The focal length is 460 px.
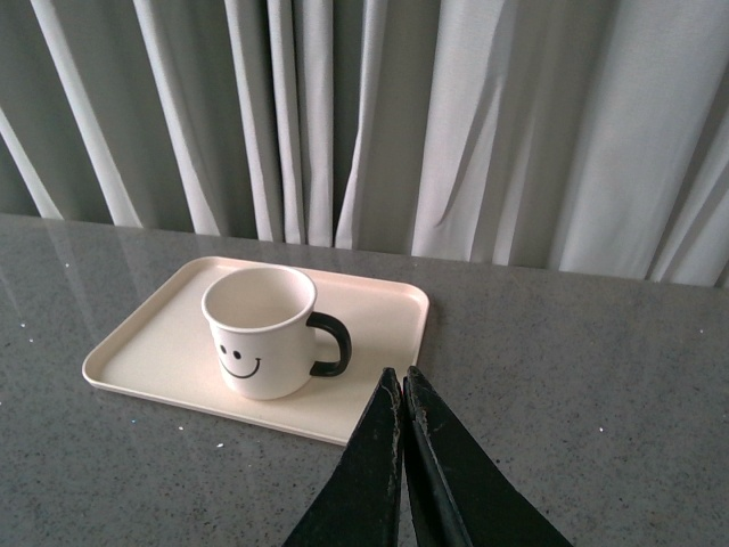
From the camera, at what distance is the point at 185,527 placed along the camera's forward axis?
305 millimetres

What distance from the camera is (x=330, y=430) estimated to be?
37.0 centimetres

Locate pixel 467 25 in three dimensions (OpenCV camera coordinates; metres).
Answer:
(0.094, -0.231, 0.411)

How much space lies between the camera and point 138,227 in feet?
2.250

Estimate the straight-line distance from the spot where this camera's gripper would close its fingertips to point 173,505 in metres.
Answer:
0.295

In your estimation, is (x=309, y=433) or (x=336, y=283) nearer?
(x=309, y=433)

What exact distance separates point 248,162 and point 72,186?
32.4cm

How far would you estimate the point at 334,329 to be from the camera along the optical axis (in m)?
0.367

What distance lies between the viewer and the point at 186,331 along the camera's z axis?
47.9cm

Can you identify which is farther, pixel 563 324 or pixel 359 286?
pixel 359 286

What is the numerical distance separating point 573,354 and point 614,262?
165mm

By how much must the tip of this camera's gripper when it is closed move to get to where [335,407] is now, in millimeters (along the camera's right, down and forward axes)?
(-33, 88, 292)

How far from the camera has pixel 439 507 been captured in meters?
0.069

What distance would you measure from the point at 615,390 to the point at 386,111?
37.0cm

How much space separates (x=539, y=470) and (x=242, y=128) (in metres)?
0.510

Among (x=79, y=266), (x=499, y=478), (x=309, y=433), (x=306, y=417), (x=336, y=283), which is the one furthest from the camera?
(x=79, y=266)

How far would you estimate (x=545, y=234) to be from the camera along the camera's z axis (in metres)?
0.576

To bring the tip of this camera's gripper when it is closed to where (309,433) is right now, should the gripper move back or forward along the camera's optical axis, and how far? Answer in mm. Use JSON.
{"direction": "forward", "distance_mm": 255}

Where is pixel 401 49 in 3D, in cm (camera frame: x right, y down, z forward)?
(3.8, -24.0, 47.3)

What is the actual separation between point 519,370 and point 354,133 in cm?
32.0

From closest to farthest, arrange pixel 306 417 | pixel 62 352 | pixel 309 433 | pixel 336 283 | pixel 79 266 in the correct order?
pixel 309 433 < pixel 306 417 < pixel 62 352 < pixel 336 283 < pixel 79 266

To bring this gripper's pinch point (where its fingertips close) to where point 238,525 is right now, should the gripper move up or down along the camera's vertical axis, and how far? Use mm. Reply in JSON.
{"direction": "down", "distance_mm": 145}

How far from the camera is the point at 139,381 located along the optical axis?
1.364ft

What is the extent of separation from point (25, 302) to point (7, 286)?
57 mm

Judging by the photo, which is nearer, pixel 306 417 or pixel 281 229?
pixel 306 417

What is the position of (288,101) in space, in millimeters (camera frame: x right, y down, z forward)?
(-86, -201, 512)

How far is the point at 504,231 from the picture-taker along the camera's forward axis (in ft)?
1.845
